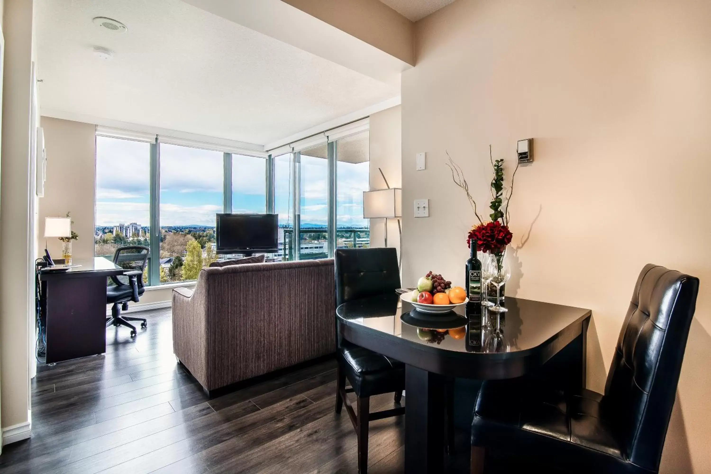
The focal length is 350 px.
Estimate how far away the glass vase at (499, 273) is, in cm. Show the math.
Edges: (497, 252), (498, 303)
Physical size ≈ 24.6 cm
Size in pixels = √((498 − 497)² + (303 − 252)²) = 51 px
Distance from the camera = focal length × physical size ÷ size in pixels = 350 × 24.6 ÷ 51 = 168.8 cm
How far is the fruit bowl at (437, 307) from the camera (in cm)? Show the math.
Edges: (399, 295), (463, 304)
Physical size ≈ 26.4 cm
Size in pixels = √((463 − 399)² + (304 − 295)²) = 65 px
Distance from the camera = focal length × physical size ÷ size in pixels = 350 × 26.4 ÷ 65 = 142.2 cm
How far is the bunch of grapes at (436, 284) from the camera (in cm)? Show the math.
Edges: (425, 274), (450, 287)
Physical size ≈ 12.3 cm
Size in pixels = √((450 − 425)² + (287 − 274)²) = 28 px
Distance from the camera = focal length × physical size ÷ size in pixels = 350 × 12.3 ÷ 28 = 153.8 cm
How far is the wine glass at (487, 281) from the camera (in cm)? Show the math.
Edges: (488, 253), (489, 301)
Physical size ≈ 23.0 cm
Size in pixels = √((489 − 488)² + (301 − 253)²) = 48 px
Distance from the camera = focal length × physical size ÷ size in pixels = 350 × 23.0 ÷ 48 = 167.7 cm
